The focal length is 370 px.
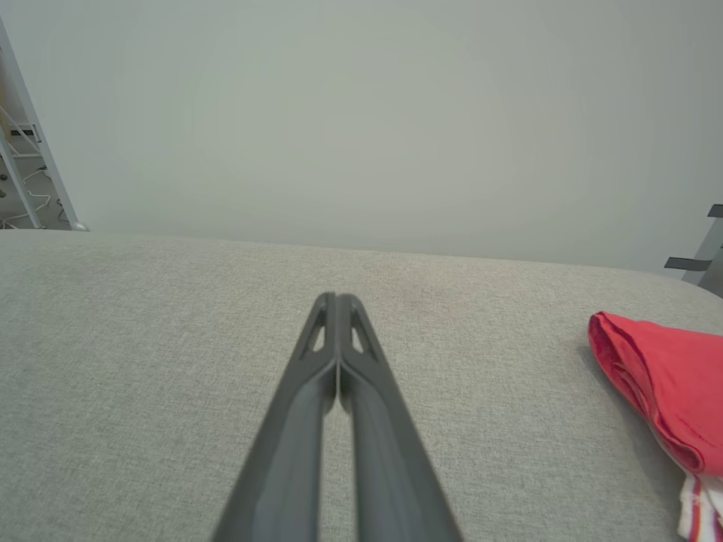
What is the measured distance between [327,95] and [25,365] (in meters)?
0.50

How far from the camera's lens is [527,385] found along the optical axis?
28.1cm

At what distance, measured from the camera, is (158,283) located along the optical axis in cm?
36.4

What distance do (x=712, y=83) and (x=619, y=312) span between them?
36.1 cm

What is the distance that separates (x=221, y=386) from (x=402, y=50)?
1.606ft

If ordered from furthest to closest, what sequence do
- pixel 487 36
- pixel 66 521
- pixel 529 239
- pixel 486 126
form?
pixel 529 239
pixel 486 126
pixel 487 36
pixel 66 521

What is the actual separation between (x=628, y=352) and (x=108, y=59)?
789 millimetres

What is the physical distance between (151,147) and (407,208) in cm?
48.0

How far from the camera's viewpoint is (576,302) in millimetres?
384

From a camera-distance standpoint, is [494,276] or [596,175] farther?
[596,175]

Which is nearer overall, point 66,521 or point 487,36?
point 66,521

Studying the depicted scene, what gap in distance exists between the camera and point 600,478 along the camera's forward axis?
0.736ft

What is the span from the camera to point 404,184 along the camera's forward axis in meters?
0.61

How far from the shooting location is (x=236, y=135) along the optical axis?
0.61 meters

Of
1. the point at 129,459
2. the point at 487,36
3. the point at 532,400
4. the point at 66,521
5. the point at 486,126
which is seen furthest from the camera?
the point at 486,126

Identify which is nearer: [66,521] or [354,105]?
[66,521]

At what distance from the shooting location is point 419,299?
1.205 ft

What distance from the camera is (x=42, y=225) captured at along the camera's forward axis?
4.398ft

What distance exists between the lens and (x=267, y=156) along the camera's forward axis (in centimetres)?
62.1

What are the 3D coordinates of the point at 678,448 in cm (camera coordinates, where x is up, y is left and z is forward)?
(-9.7, -17.2, 21.2)

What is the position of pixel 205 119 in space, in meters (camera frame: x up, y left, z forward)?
(0.258, 0.266, 0.600)

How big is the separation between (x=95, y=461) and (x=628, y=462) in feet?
1.06

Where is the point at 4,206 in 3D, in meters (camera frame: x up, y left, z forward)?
(0.283, 1.561, 1.430)
